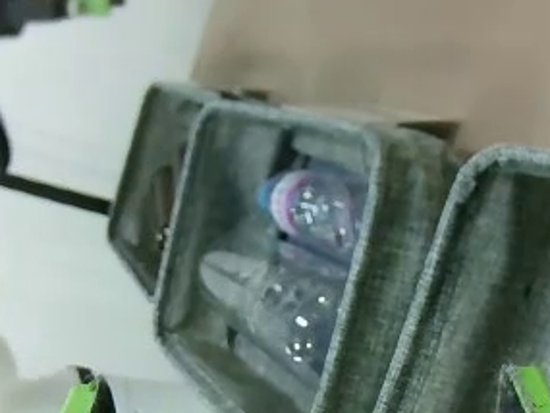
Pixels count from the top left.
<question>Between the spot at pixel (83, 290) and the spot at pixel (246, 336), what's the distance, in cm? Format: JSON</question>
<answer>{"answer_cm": 100.3}</answer>
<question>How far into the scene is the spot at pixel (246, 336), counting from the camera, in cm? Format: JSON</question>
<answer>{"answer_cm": 63.0}</answer>
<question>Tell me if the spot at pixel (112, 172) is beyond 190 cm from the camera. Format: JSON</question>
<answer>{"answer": false}</answer>
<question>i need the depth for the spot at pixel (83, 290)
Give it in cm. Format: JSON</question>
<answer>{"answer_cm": 154.5}</answer>
